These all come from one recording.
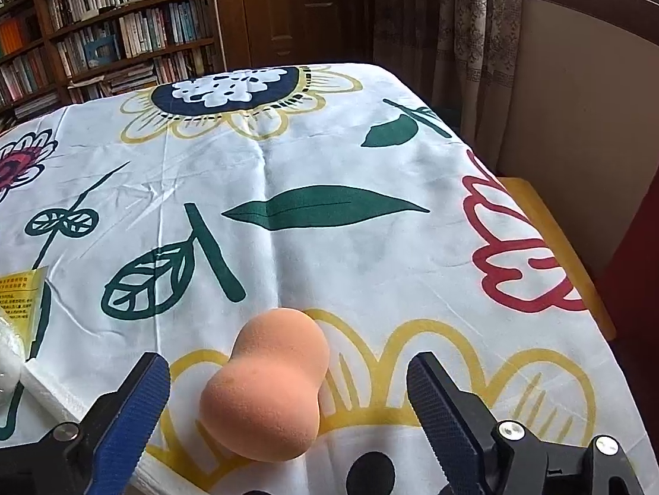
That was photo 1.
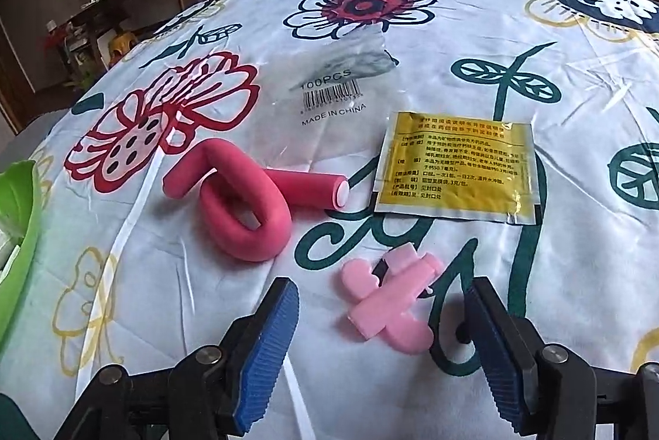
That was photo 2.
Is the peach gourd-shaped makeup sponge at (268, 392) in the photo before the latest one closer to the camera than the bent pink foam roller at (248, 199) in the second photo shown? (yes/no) Yes.
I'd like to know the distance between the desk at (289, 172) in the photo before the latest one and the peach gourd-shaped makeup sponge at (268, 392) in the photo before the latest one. 16.0 cm.
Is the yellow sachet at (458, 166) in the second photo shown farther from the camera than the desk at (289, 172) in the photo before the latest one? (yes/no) No.
